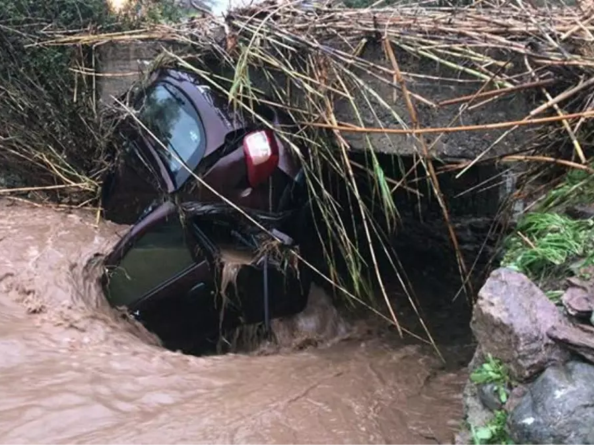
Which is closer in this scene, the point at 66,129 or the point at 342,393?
the point at 342,393

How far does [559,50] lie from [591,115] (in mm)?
783

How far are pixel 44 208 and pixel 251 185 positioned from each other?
261 cm

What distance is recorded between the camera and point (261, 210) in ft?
14.5

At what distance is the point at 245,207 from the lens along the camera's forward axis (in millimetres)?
4389

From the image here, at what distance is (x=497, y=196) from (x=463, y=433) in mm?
3388

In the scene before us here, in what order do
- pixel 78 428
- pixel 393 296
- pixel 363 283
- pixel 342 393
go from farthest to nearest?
pixel 393 296 > pixel 363 283 > pixel 342 393 > pixel 78 428

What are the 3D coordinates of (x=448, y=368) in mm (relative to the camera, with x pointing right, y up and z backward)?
(985, -950, -4568)

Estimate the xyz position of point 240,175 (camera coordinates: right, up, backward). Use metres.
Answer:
(-0.35, 0.30, -4.37)

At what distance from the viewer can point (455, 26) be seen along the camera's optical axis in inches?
185

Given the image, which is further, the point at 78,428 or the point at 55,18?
the point at 55,18

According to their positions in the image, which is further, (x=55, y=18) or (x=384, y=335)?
(x=55, y=18)

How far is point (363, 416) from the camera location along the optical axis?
355cm

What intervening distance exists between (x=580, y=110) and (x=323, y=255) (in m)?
1.92

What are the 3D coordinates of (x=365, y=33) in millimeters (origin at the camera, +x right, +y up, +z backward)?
(475, 1306, -4827)

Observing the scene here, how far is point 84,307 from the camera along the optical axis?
445 centimetres

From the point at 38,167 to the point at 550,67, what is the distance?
15.2 feet

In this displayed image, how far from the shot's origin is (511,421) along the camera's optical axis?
2.55 meters

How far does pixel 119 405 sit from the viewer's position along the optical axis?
11.1 ft

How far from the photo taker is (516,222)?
4002 millimetres

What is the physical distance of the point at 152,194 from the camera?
476cm

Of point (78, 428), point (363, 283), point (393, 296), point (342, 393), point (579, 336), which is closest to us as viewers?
point (579, 336)

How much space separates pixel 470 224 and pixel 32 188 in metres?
4.38
